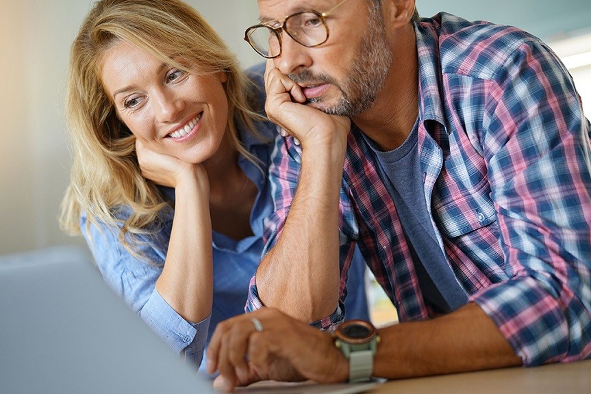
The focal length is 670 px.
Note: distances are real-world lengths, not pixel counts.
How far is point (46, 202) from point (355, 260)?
1438 mm

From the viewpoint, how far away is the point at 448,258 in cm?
147

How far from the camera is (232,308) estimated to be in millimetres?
1911

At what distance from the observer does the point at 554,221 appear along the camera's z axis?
1.06m

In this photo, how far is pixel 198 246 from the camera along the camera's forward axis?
167 cm

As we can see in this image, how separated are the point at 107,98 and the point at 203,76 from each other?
292 millimetres

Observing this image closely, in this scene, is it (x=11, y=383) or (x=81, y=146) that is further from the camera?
(x=81, y=146)

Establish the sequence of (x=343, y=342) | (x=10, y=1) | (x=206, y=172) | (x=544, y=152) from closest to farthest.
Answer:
(x=343, y=342), (x=544, y=152), (x=206, y=172), (x=10, y=1)

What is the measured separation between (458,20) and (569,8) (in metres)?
0.93

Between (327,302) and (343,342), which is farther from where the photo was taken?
(327,302)

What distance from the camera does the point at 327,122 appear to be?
1.42m

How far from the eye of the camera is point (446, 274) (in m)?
1.57

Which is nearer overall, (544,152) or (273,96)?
(544,152)

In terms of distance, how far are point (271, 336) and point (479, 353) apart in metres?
0.29

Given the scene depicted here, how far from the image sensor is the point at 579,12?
7.24 ft

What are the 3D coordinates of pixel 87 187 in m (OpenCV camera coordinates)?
(-0.56, -0.03, 1.82)

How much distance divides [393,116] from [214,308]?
78cm

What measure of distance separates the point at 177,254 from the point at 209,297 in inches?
5.3

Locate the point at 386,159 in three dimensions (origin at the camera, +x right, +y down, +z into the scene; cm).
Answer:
(20, -8, 151)

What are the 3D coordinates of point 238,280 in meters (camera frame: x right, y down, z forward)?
(-0.16, 0.23, 1.87)

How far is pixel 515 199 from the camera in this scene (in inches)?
44.4

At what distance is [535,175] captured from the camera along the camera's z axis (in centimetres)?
110

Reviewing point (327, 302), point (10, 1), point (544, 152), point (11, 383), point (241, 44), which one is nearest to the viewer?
point (11, 383)
